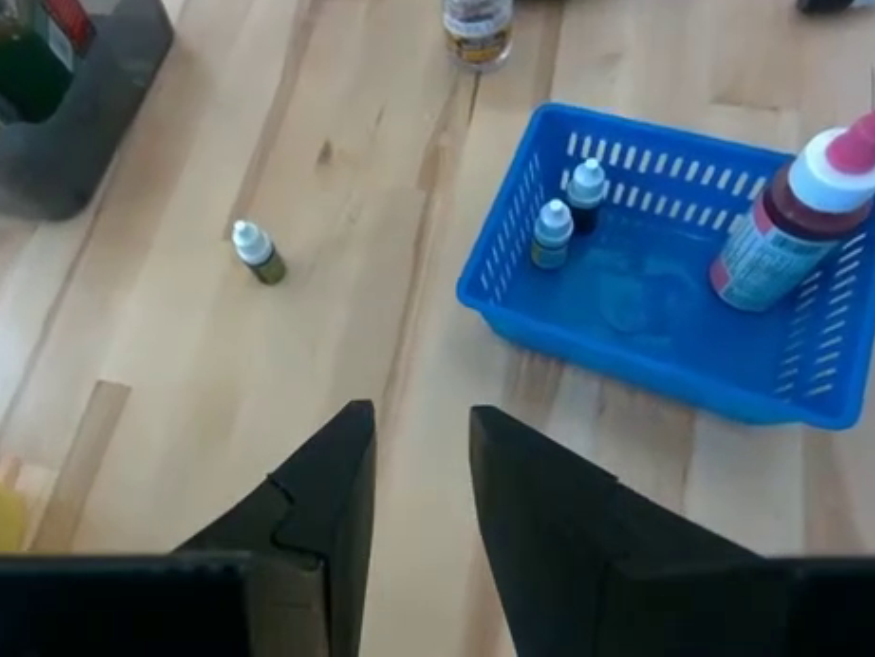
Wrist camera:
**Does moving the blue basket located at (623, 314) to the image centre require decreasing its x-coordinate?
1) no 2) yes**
2)

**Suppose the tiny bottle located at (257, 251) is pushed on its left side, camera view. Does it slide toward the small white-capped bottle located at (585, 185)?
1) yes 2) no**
1)

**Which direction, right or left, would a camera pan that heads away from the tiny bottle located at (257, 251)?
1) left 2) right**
2)

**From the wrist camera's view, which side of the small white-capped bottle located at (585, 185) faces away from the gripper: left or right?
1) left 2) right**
2)

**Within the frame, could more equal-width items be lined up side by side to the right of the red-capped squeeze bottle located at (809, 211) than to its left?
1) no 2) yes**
1)

